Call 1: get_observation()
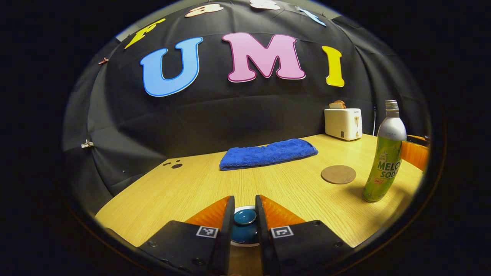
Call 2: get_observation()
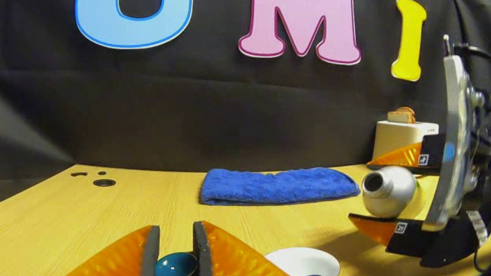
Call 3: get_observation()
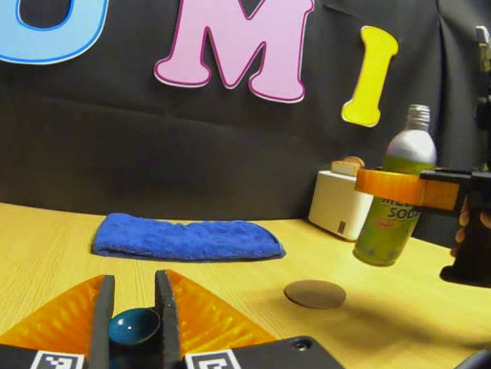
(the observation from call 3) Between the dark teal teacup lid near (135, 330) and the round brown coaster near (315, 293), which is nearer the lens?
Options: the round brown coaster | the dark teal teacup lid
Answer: the dark teal teacup lid
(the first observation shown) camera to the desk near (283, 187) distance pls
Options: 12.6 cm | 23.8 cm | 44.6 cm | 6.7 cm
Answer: 23.8 cm
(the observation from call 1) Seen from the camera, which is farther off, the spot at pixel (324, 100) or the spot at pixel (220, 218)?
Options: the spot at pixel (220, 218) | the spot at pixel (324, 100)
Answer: the spot at pixel (324, 100)
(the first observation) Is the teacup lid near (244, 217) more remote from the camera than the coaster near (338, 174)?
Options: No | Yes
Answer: No
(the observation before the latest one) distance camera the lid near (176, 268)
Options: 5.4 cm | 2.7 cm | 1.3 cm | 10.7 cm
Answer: 10.7 cm
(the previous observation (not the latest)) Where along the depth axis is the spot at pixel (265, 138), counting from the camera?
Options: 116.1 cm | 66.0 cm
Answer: 66.0 cm
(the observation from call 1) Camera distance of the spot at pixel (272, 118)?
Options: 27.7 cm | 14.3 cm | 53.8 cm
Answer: 53.8 cm
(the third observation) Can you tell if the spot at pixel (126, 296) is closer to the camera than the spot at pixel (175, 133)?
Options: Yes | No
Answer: Yes
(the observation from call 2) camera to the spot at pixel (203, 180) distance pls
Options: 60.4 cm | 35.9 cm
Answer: 60.4 cm
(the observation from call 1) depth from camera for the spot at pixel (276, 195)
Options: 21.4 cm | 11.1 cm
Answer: 21.4 cm
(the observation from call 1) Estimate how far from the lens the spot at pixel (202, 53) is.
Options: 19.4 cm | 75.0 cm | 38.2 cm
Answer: 38.2 cm
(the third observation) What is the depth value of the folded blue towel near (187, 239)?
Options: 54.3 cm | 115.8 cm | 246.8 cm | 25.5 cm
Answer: 54.3 cm
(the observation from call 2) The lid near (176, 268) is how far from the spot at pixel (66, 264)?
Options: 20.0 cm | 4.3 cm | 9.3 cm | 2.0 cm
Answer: 20.0 cm
